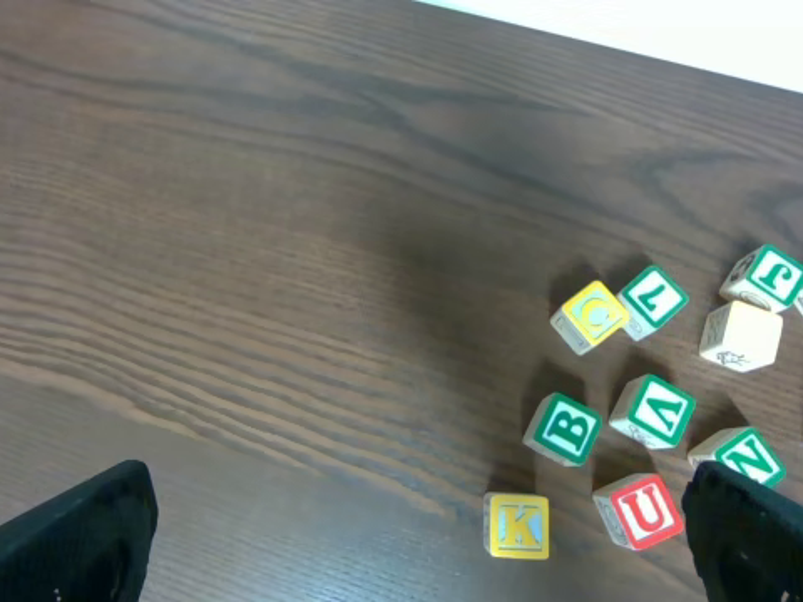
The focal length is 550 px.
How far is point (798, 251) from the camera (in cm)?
35.9
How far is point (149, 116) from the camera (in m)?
0.385
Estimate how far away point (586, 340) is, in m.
0.311
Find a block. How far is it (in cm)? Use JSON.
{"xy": [743, 328], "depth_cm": 30.8}
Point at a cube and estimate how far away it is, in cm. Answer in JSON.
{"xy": [643, 520], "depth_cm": 27.8}
